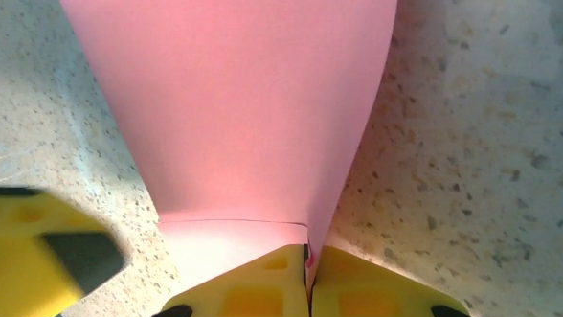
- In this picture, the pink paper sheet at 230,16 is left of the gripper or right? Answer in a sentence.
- To line up with the pink paper sheet at 230,16, the gripper must shift left.
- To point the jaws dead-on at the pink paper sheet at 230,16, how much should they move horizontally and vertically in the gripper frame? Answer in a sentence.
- The alignment correction needed for the pink paper sheet at 230,16 in the gripper's own frame is 2.1 cm to the left and 5.5 cm up.
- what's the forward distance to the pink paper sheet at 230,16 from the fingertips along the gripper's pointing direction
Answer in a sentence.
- To be level with the pink paper sheet at 230,16, the gripper must still advance 3.1 cm.
